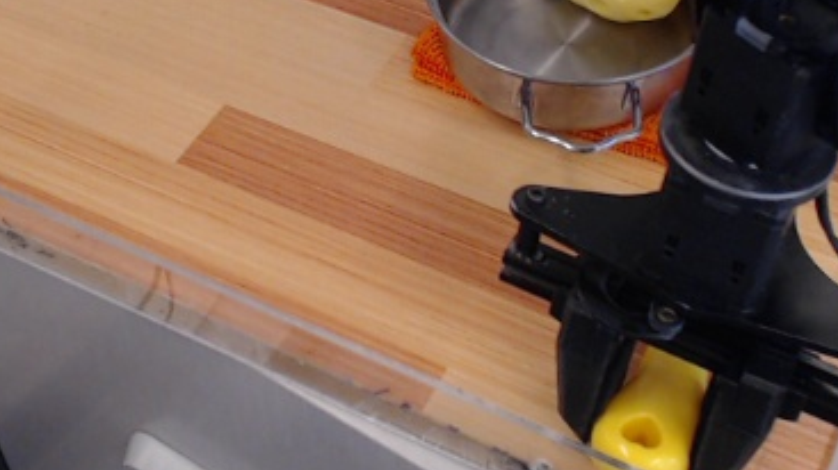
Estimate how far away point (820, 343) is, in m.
0.327
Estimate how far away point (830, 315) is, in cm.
33.4
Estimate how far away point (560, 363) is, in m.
0.366
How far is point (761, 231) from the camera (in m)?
0.312
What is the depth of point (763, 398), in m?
0.336
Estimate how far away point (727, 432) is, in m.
0.349
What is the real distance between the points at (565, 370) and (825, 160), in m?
0.096
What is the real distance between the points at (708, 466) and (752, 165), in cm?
10.1
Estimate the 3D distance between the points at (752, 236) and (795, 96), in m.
0.043
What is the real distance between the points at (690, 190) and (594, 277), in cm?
4.8
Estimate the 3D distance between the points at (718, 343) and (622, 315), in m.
0.024
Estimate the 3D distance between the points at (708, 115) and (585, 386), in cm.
9.6
